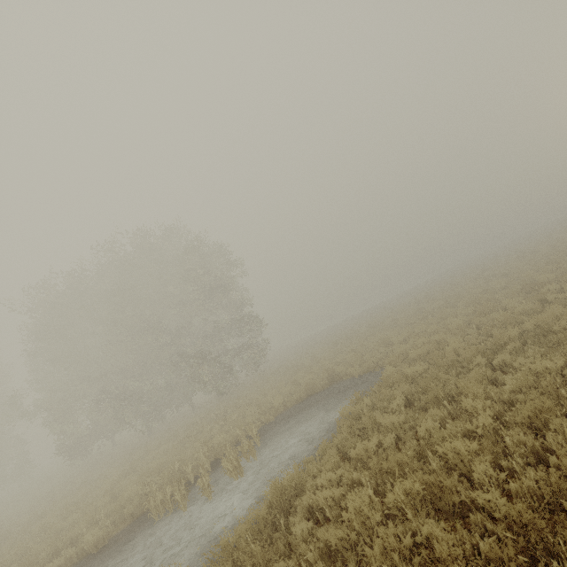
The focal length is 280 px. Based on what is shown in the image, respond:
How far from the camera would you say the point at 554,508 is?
11.6 ft

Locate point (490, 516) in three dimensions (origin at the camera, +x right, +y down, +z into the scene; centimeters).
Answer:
(286, 323, 392)

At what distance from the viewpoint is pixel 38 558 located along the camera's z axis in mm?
8672

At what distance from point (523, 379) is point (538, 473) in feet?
7.93

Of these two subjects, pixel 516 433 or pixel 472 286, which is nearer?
pixel 516 433

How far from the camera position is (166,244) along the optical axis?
25.8m

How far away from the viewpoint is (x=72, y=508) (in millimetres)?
12555

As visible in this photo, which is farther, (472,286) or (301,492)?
(472,286)

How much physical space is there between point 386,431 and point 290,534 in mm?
3058

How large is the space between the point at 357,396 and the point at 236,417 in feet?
28.8

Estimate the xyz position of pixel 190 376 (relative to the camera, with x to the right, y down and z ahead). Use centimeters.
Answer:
(-709, 716, 2170)

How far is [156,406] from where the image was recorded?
945 inches

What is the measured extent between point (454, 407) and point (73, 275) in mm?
28056

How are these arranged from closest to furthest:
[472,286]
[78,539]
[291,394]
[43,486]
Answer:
1. [78,539]
2. [291,394]
3. [472,286]
4. [43,486]

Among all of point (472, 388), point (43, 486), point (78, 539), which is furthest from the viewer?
point (43, 486)

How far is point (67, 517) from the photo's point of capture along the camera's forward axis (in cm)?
1201

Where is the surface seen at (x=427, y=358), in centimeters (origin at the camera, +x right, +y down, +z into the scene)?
(523, 272, 1030)

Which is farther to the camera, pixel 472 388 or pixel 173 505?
pixel 173 505

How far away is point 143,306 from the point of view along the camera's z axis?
24.8 meters

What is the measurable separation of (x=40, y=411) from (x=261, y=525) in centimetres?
2739

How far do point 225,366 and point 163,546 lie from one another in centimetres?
1698

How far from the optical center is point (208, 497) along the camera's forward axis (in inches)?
333

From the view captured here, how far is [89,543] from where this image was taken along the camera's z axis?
28.0ft
